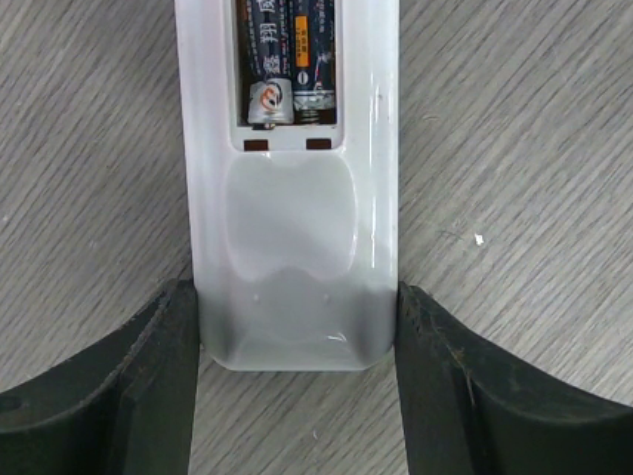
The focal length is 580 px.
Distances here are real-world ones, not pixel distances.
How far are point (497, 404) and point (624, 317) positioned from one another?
10.3 cm

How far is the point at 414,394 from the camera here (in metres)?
0.119

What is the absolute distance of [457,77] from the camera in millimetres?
141

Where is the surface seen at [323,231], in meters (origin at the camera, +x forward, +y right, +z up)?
(0.130, 0.001, 0.001)

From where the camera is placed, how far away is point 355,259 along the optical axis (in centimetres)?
13.2

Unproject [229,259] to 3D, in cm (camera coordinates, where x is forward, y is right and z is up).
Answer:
(13.3, -2.0, -0.5)

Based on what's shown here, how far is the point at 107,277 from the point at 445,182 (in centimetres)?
9.1

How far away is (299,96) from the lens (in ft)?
0.411

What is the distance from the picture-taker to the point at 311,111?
12.6 cm

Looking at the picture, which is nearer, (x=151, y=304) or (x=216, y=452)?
(x=151, y=304)

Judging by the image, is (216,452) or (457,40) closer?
(457,40)

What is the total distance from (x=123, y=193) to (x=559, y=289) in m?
0.116

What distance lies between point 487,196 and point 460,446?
7.9 cm

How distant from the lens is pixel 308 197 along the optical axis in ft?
0.420

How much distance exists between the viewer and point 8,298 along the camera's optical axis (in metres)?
0.153

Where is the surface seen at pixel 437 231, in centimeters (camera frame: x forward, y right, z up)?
(14.9, 3.1, 0.2)

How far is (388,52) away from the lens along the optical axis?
0.123 m

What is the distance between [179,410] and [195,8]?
84 mm

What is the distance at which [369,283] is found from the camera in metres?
0.133

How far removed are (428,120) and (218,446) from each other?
4.12 inches
